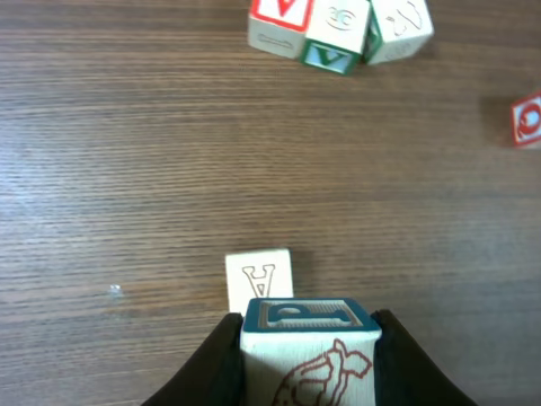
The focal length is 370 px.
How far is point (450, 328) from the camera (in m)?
0.218
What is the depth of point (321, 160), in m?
0.213
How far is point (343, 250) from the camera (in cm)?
21.1
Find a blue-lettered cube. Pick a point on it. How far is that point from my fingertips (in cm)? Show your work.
Where the fingertips would meet: at (308, 333), depth ≈ 9.5 cm
Blue-lettered cube: at (309, 337), depth ≈ 7.6 cm
Forward = object depth - fingertip depth = 7.6 - 9.5 = -1.9 cm
Right of the fingertips ≈ 0.0 cm
Down from the fingertips ≈ -0.6 cm
Distance = √(forward² + right² + down²) = √((-1.9)² + 0.0² + (-0.6)²) = 2.0 cm
